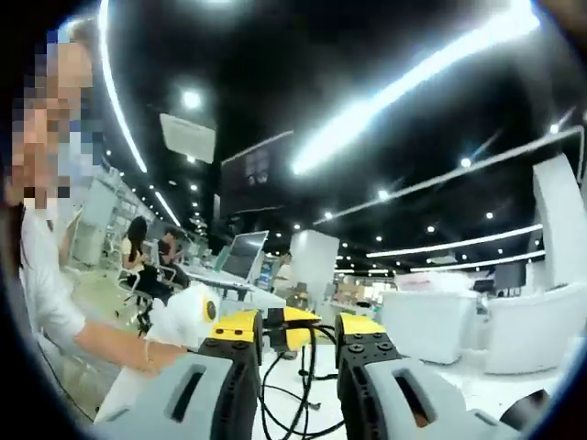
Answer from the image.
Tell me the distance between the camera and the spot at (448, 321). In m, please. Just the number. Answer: 0.44
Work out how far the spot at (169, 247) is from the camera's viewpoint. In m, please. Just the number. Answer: 2.38
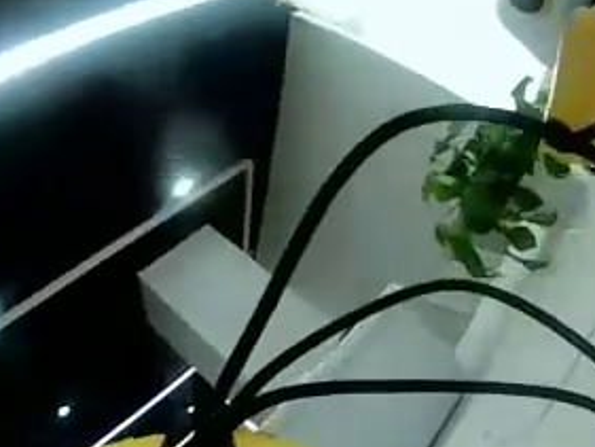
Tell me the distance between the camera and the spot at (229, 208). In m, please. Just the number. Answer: 4.08
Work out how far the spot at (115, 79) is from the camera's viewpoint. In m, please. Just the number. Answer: 2.36
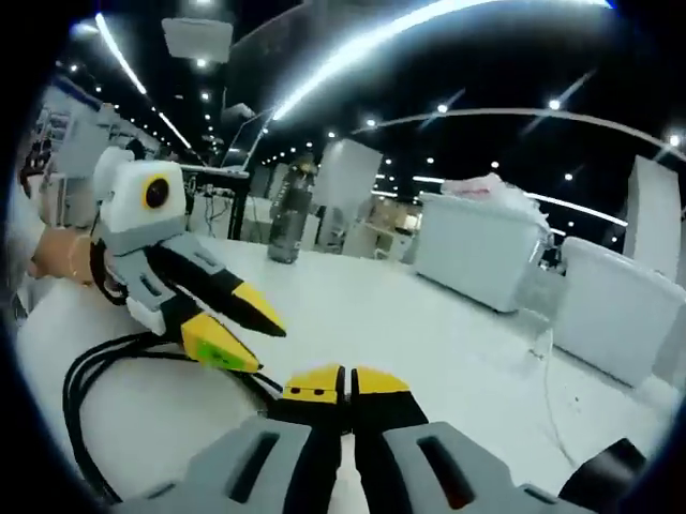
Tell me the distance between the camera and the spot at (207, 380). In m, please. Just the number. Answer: 0.12
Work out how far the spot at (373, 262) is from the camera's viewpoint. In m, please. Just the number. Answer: 0.78
